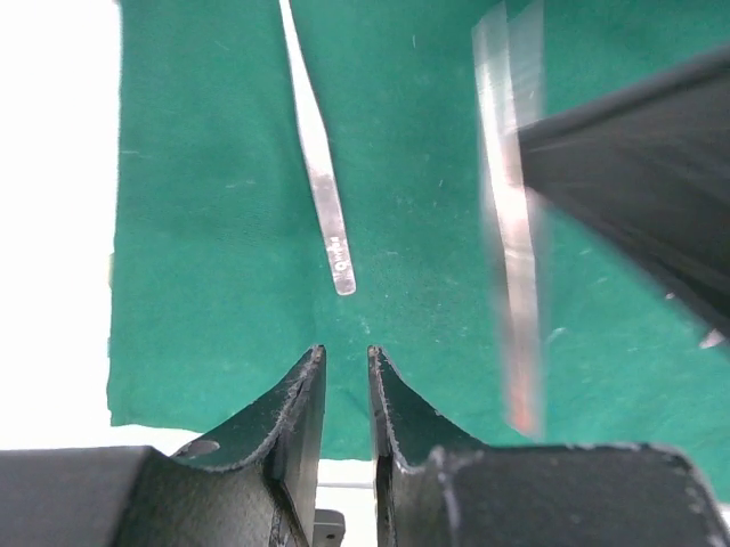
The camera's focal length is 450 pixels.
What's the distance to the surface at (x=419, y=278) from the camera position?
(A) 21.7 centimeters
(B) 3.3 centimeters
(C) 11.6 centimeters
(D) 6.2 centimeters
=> (A) 21.7 centimeters
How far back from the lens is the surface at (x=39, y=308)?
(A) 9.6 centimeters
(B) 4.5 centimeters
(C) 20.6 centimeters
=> (C) 20.6 centimeters
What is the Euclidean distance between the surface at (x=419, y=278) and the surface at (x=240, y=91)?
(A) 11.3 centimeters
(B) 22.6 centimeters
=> (A) 11.3 centimeters
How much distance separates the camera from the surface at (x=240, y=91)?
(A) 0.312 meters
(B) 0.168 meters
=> (B) 0.168 meters
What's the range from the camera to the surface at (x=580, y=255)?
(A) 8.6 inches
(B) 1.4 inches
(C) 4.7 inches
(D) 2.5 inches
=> (A) 8.6 inches
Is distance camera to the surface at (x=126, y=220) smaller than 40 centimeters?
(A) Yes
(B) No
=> (A) Yes
